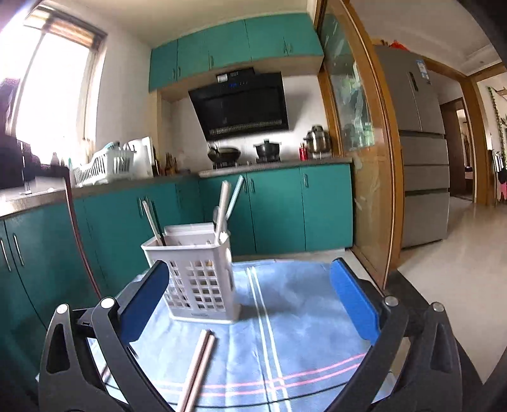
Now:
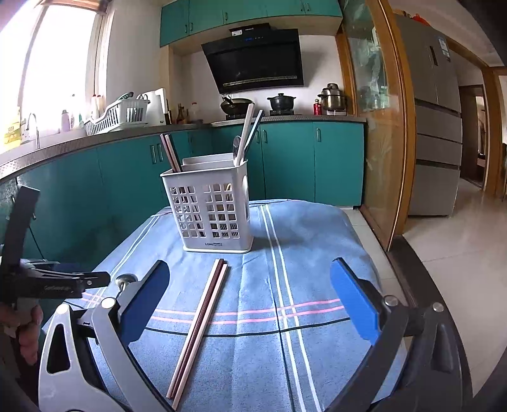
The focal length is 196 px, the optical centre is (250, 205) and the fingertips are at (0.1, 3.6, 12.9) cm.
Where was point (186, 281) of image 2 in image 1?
[174, 352]
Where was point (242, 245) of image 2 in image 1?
[228, 316]
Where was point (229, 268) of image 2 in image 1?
[216, 339]
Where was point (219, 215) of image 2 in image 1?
[203, 289]
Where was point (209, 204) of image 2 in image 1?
[192, 279]
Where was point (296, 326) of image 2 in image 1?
[284, 398]
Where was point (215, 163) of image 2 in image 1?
[197, 235]
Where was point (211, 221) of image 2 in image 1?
[195, 294]
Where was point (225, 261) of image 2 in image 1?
[212, 332]
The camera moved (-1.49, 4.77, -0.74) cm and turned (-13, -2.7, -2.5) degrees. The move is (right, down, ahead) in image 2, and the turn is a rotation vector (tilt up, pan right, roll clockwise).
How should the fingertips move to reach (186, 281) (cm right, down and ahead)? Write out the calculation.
Match in image 1: (174, 352)
Lens distortion: too large to triangulate
Estimated depth ≈ 28.4 cm
Right of the camera ≈ -10.3 cm
Down from the camera ≈ 12.2 cm
From the fingertips = (right, down, depth) - fingertips = (-10.3, 12.2, 28.4) - (0.1, 3.6, 12.9) = (-10.4, 8.6, 15.5) cm
Is that point where the fingertips would close? no
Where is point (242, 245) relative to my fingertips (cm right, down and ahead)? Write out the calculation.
Match in image 1: (228, 316)
Lens distortion: too large to triangulate
Estimated depth ≈ 34.2 cm
Right of the camera ≈ -1.5 cm
Down from the camera ≈ 7.1 cm
From the fingertips = (right, down, depth) - fingertips = (-1.5, 7.1, 34.2) - (0.1, 3.6, 12.9) = (-1.6, 3.5, 21.3) cm
Is that point where the fingertips would close? no
